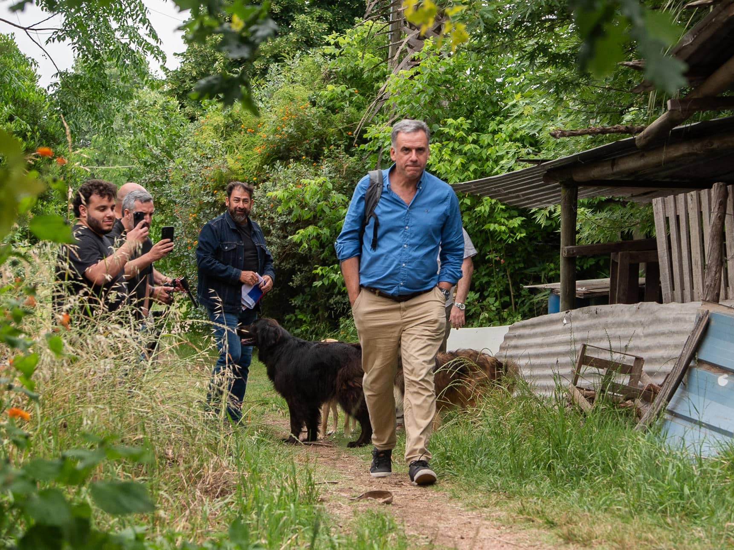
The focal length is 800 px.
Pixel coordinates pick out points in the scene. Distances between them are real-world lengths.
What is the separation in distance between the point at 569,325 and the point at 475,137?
6.31m

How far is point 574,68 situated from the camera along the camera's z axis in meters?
8.15

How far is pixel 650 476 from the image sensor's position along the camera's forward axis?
399 cm

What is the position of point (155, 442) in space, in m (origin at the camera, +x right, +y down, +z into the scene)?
(-1.04, 0.83, 3.93)

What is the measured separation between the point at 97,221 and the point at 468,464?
9.31ft

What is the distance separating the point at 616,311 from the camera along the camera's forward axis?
724 cm

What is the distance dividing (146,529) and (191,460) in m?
1.03

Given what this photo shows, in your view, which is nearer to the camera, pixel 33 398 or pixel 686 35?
pixel 33 398

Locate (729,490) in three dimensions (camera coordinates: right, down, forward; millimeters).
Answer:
(1659, 987, 3633)

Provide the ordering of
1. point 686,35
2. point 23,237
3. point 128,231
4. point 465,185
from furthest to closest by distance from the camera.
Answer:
point 465,185 → point 23,237 → point 128,231 → point 686,35

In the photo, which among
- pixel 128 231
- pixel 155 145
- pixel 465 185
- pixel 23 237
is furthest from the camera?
pixel 155 145

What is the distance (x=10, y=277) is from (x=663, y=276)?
574 cm

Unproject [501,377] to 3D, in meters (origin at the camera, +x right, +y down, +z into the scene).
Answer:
(1.20, 0.92, 7.15)

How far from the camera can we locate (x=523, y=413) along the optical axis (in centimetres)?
534

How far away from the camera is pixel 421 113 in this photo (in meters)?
13.6

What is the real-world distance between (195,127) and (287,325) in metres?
6.60

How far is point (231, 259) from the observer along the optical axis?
6.71 metres

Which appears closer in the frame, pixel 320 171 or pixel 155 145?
pixel 320 171

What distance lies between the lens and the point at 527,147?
13238 mm

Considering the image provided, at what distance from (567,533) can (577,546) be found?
0.13 metres

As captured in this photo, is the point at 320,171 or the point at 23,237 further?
the point at 320,171

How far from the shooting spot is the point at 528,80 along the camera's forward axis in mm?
10627

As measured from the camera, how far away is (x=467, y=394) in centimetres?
735
